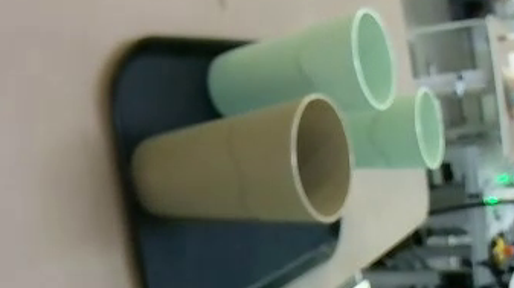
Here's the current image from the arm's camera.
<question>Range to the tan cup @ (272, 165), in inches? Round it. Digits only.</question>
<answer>14</answer>
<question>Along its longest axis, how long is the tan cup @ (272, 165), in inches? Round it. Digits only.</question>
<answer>7</answer>
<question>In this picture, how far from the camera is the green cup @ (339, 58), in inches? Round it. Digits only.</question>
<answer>17</answer>
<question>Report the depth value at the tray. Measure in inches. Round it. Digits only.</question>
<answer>20</answer>
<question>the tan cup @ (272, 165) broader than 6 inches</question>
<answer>no</answer>
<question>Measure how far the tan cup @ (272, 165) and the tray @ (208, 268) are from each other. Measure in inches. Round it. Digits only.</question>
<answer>7</answer>
